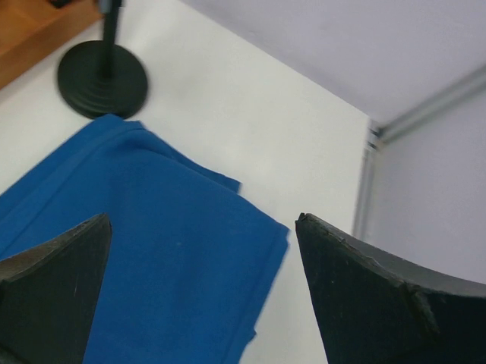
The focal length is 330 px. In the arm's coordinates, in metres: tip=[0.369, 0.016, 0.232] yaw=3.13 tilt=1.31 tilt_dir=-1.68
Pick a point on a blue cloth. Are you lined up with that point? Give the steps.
Blue cloth: pixel (137, 250)
Where the gripper would land if it went straight down: (137, 273)
Gap right in the picture ~ -0.002 m
Gap up in the picture ~ 0.021 m
Picture right, in the arm's axes = (cos(yaw), sin(yaw)) = (cos(3.13), sin(3.13)) = (-1.000, 0.012)
Picture up, in the arm's axes = (-sin(yaw), cos(yaw)) = (-0.012, -1.000)
Move = gap right * picture right + gap up * picture up = -0.002 * (-1.000, 0.012) + 0.021 * (-0.012, -1.000) = (0.002, -0.021) m
New position = tip + move = (0.369, 0.016) + (0.002, -0.021) = (0.371, -0.005) m
Length of the move = sqrt(0.002**2 + (-0.021)**2) = 0.021 m
Lined up (within 0.02 m)? 0.021 >= 0.02, so no
